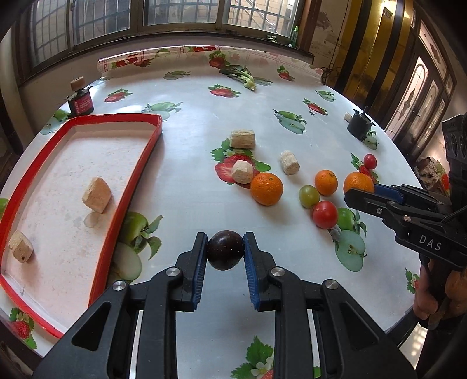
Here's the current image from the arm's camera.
First claim: the dark plum near (x=226, y=246) is closer to the camera than the dark jar near (x=81, y=101). Second claim: the dark jar near (x=81, y=101) is closer to the camera than the dark plum near (x=226, y=246). Which should be rejected, the second claim or the first claim?
[a] the first claim [b] the second claim
b
Reading the picture as a north-up map, is the dark plum near (x=226, y=246) further south than the dark jar near (x=81, y=101)?
[a] no [b] yes
b
If the wrist camera were aimed at the dark jar near (x=81, y=101), which way should it pan to aim at the dark plum near (x=226, y=246), left or right?
[a] right [b] left
a
